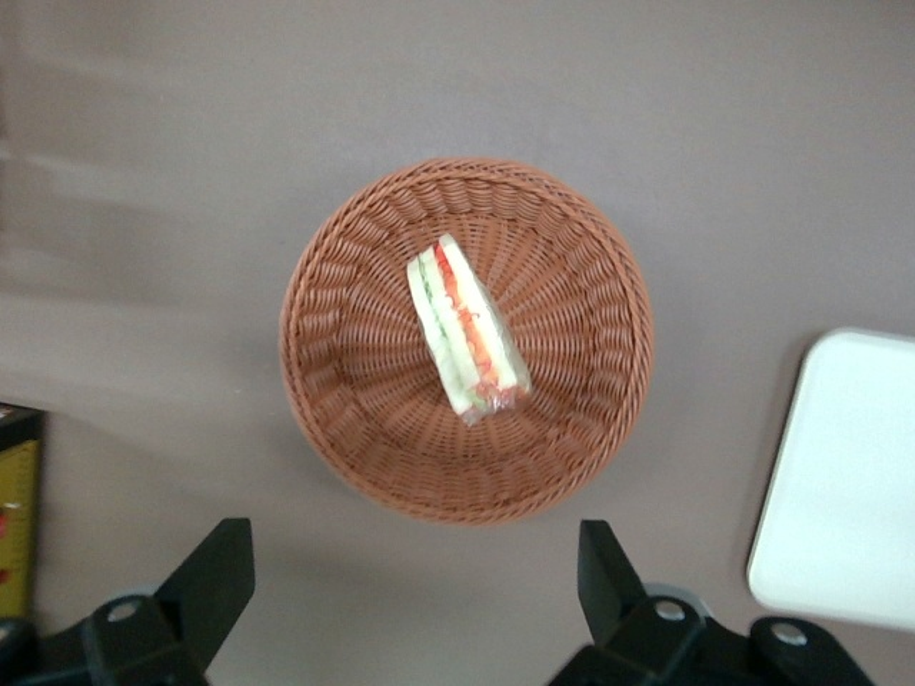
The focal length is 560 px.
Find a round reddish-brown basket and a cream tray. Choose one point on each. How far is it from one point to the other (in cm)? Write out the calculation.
Round reddish-brown basket: at (343, 429), depth: about 46.6 cm
Cream tray: at (844, 472), depth: about 50.3 cm
Offset across the image: about 45.1 cm
Depth offset = 50.3 - 46.6 = 3.7 cm
Straight-line distance = sqrt(offset across the image^2 + depth offset^2) = sqrt(45.1^2 + 3.7^2) = 45.3 cm
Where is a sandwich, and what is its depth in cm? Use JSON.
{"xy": [466, 327], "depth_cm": 38.2}
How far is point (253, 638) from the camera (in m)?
0.54
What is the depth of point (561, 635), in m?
0.53
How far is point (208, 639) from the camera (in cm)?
12.2
